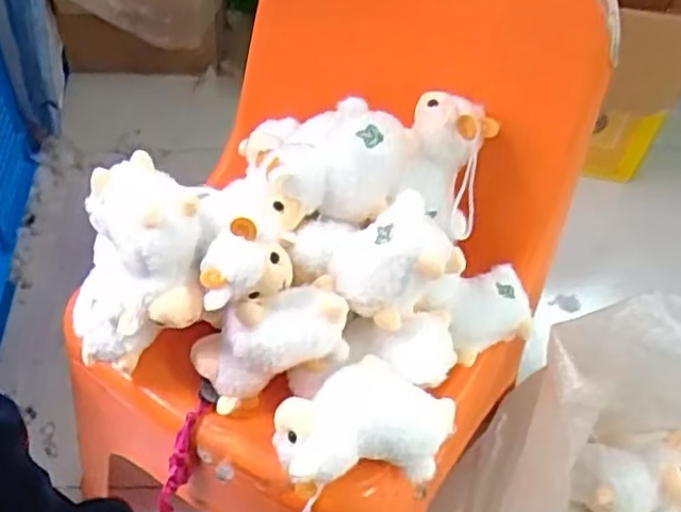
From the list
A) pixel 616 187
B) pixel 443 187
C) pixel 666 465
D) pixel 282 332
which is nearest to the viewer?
pixel 282 332

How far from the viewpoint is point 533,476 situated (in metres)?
0.642

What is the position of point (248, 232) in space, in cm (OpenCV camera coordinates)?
(-6.3, -1.5, 49.3)

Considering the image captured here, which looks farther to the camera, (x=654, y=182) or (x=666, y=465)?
(x=654, y=182)

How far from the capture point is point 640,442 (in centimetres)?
75.7

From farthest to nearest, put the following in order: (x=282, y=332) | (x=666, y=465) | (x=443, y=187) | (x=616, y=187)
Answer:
(x=616, y=187) > (x=666, y=465) > (x=443, y=187) > (x=282, y=332)

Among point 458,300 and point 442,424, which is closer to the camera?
point 442,424

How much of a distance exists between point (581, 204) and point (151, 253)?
2.935 feet

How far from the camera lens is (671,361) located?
63.3 cm

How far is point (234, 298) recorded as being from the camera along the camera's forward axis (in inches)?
19.99

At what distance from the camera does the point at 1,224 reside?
0.983 metres

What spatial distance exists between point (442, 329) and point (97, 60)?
0.961 metres

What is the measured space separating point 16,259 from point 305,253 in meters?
0.639

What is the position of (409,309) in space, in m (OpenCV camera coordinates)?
(0.047, 0.039, 0.542)

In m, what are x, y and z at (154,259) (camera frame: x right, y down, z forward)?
(-0.127, 0.002, 0.493)

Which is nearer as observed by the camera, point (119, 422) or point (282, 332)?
point (282, 332)

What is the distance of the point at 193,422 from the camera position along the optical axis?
54.6 centimetres

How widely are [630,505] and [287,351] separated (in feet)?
1.298

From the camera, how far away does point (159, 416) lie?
57.8 cm

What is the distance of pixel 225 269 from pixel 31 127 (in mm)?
737

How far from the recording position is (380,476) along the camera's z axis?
0.527 m

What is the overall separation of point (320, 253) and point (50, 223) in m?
0.683

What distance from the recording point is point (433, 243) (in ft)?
1.685
